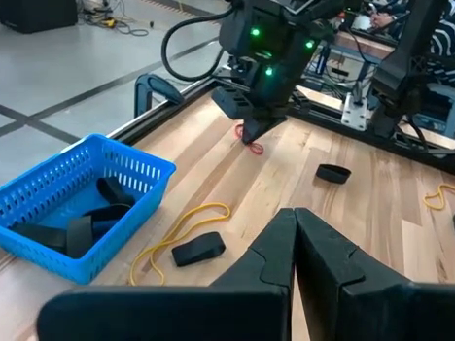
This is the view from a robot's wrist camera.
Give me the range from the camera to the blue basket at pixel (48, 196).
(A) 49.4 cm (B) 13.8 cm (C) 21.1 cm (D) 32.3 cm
(D) 32.3 cm

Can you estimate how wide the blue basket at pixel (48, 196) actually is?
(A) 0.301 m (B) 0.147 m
(B) 0.147 m

